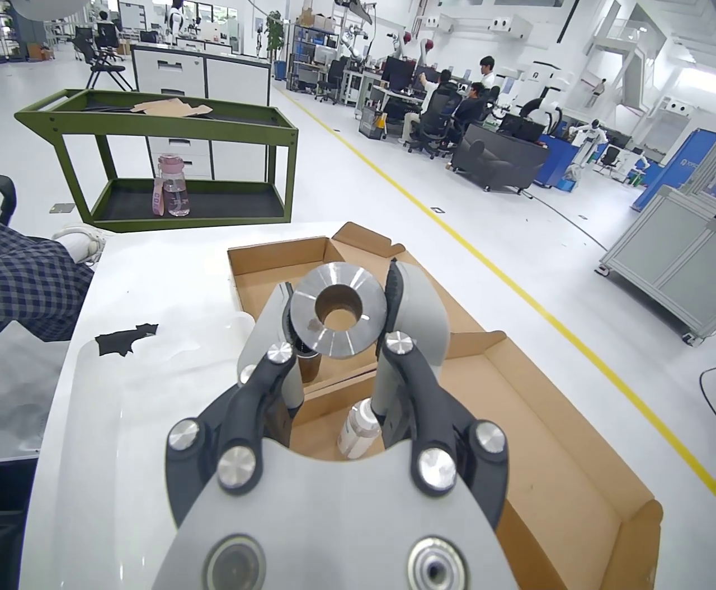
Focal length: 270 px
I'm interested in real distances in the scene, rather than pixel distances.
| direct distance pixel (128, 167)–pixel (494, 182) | 3.97 metres |
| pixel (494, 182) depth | 3.42 metres |
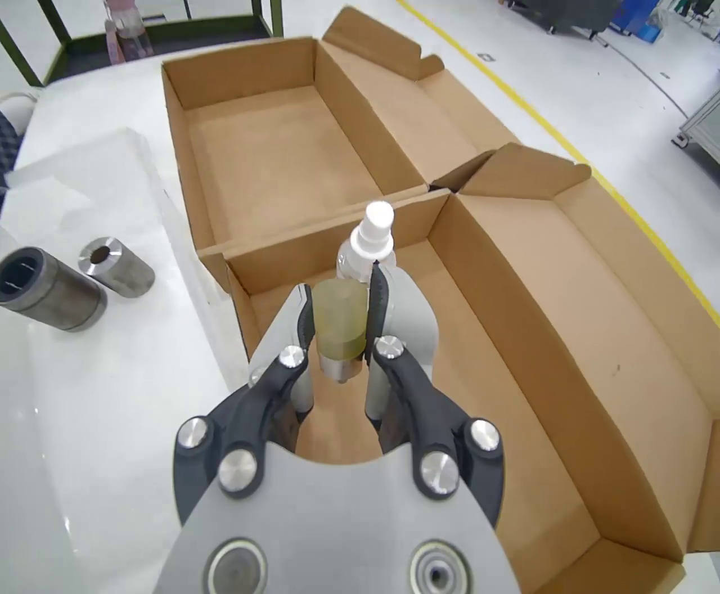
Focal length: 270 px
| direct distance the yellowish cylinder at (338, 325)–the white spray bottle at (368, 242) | 0.06 metres |
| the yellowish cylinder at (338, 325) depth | 0.11 metres |
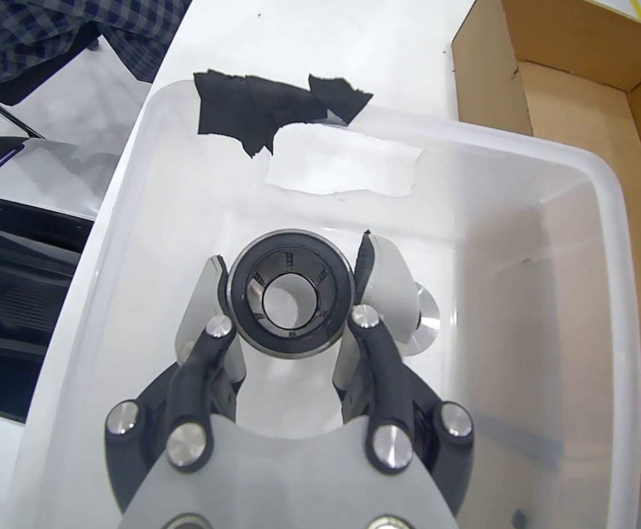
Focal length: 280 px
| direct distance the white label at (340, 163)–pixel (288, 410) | 0.15 metres |
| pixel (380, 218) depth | 0.19 metres |
